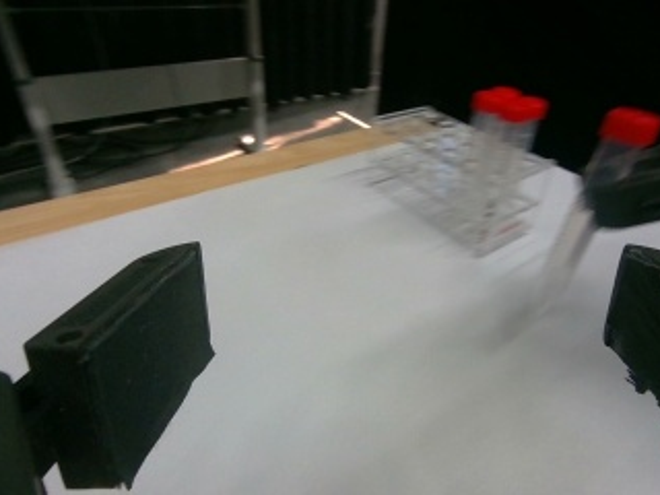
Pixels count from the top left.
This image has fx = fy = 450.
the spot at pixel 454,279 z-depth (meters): 0.355
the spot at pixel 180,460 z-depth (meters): 0.231
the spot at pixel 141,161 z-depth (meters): 1.849
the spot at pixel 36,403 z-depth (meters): 0.067
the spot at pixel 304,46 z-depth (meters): 2.320
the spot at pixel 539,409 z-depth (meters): 0.258
